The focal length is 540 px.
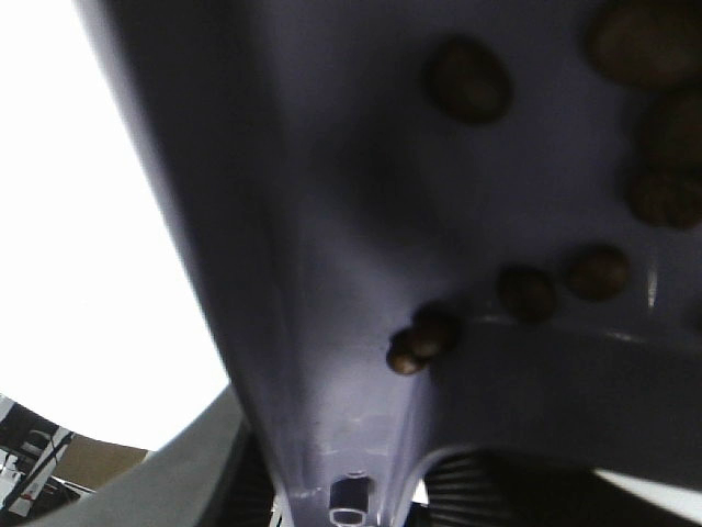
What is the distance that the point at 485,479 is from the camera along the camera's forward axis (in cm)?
7.1

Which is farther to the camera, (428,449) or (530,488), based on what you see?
(428,449)

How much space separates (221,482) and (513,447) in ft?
0.13

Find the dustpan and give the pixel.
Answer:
[329, 220]

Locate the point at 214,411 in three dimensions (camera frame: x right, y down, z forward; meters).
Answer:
(-0.022, 0.028, 0.088)

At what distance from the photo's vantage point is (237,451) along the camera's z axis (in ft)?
0.25

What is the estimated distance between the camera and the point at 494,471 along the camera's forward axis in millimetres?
71

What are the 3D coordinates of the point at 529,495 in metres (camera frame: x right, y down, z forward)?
(0.022, 0.031, 0.065)

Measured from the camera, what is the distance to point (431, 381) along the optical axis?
0.10m

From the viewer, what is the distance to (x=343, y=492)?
0.464 ft

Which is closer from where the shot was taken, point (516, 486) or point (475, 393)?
point (516, 486)

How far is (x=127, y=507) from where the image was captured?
63mm

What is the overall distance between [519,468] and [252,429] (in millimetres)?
39

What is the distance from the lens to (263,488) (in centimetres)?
9.4

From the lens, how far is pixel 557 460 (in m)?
0.07

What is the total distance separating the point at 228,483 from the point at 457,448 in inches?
1.45
